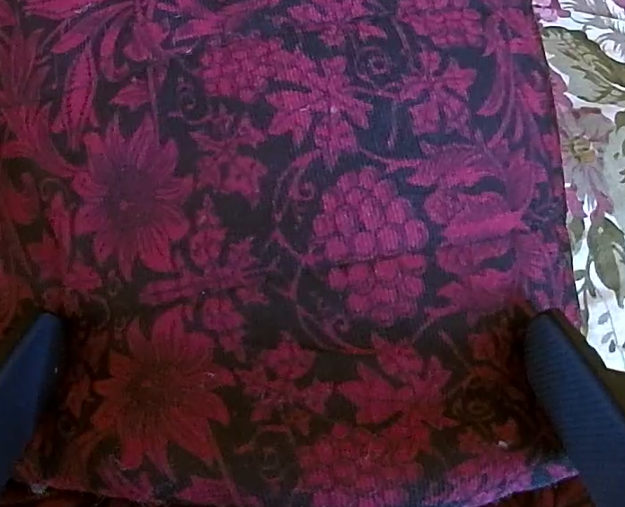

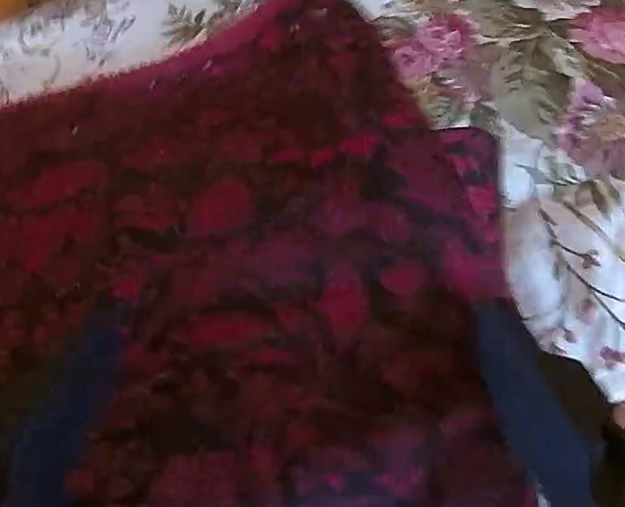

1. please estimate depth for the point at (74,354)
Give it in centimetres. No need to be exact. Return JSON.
{"result_cm": 9}
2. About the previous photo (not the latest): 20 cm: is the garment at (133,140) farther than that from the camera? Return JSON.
{"result": false}
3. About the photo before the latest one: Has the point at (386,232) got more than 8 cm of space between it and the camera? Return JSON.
{"result": true}
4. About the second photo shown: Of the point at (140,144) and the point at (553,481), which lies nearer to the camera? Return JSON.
{"result": "point at (553,481)"}
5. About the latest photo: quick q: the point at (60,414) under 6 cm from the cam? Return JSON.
{"result": false}
